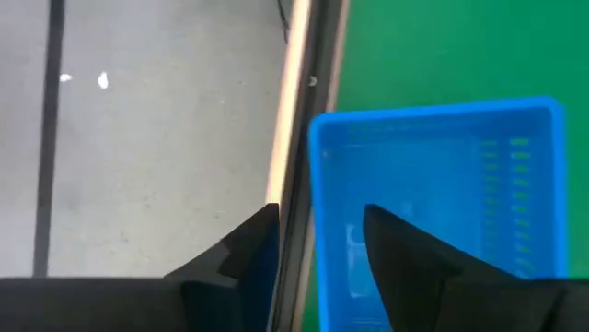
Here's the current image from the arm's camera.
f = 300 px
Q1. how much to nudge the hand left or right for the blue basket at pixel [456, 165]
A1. Right: 8.7 centimetres

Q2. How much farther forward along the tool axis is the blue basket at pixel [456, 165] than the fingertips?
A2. Approximately 7.5 centimetres

